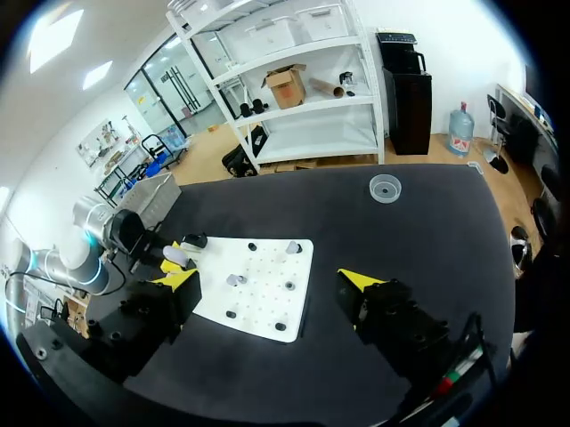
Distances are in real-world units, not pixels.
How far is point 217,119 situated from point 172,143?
1118 millimetres

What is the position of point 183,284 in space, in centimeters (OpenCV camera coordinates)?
(-4.9, 4.1, 8.6)

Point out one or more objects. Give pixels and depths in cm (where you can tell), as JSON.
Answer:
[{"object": "small clear cup", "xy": [385, 188]}, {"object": "board", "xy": [258, 289], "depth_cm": 26.6}]

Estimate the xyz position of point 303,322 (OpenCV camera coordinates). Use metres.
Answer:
(0.039, 0.153, 0.216)

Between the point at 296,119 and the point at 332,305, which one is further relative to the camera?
the point at 296,119

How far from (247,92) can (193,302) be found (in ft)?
6.241

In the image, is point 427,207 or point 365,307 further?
point 427,207

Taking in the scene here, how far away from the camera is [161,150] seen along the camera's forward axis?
307.0 centimetres

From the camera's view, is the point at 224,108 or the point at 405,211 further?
the point at 224,108

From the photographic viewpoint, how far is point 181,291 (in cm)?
8.2

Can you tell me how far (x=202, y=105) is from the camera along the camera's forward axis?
3335 millimetres

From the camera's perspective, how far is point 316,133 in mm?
1649

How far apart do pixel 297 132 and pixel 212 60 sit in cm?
224.1

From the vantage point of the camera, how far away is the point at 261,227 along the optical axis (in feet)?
1.165

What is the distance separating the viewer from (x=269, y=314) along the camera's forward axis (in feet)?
0.770

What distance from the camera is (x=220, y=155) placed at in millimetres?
2548

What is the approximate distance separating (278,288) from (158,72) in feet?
15.060

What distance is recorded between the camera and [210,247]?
0.358 meters
